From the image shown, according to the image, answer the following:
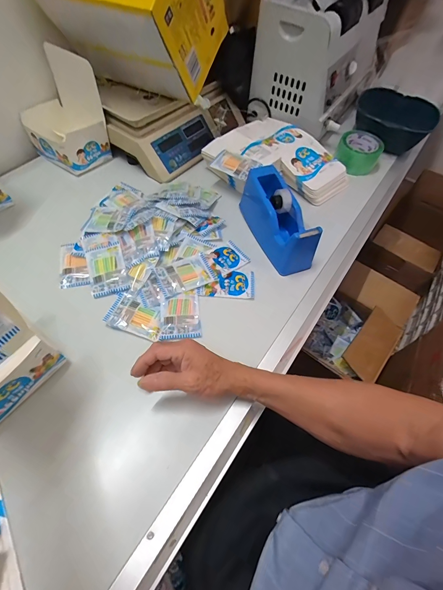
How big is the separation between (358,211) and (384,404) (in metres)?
0.529

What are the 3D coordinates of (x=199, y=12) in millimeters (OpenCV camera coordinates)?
(-41, -521, 562)

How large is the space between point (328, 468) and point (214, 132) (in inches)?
30.55

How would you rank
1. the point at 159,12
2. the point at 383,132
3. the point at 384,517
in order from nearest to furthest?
1. the point at 384,517
2. the point at 159,12
3. the point at 383,132

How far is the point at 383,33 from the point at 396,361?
118.7cm

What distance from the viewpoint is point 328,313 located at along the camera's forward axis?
41.82 inches

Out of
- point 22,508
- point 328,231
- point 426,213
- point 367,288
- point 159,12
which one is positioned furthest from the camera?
point 426,213

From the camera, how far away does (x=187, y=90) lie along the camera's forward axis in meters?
0.636

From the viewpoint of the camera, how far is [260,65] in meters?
0.735

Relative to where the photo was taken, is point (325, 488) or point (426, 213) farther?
point (426, 213)

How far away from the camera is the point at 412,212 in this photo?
143.3 cm

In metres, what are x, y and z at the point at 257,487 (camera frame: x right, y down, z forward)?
(0.056, 0.302, 0.451)

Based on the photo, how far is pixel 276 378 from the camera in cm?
39.3

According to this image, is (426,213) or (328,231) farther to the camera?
(426,213)

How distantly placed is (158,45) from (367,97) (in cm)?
69.6

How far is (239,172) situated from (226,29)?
32.8 cm

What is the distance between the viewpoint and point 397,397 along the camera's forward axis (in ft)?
1.136

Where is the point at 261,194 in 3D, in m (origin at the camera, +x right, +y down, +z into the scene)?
(0.075, -0.188, 0.560)

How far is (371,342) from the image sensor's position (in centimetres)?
93.0

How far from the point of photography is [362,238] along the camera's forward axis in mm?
745

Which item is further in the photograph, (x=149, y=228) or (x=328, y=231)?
(x=328, y=231)

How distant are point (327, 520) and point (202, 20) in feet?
2.715

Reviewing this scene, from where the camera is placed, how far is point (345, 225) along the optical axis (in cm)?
73.5
